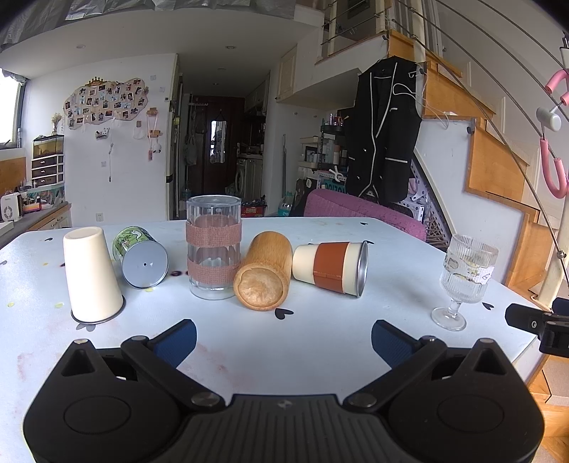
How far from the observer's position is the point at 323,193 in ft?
4.271

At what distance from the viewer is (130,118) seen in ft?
6.198

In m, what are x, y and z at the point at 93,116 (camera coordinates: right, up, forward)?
(-1.788, 1.346, 1.730)

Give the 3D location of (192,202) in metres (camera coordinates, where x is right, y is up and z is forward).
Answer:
(-0.113, 0.072, 0.310)

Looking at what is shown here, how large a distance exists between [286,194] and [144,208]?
138.2 centimetres

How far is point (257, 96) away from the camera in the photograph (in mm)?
3175

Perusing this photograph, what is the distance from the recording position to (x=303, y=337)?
0.947 feet

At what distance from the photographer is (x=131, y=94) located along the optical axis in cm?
179.5

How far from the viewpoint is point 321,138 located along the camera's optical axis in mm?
1683

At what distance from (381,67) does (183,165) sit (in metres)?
3.529

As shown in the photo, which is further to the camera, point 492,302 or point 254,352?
point 492,302

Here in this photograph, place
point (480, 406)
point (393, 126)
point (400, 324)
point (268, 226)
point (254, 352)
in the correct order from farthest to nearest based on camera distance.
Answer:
point (393, 126)
point (268, 226)
point (400, 324)
point (254, 352)
point (480, 406)

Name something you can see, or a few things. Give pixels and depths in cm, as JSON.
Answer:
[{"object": "brown sleeve", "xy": [331, 264], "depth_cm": 35.9}, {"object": "cream cup", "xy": [91, 276], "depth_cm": 24.4}, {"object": "wooden cup", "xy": [265, 274], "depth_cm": 31.5}, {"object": "white table", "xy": [320, 342], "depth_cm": 28.1}, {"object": "green tin cup", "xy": [141, 258], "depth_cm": 33.0}]

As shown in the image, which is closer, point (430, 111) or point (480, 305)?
point (480, 305)

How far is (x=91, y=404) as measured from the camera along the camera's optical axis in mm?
49

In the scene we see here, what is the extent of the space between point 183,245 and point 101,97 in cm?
242.8

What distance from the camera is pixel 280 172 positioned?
2.509 meters

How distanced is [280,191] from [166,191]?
111.9 cm
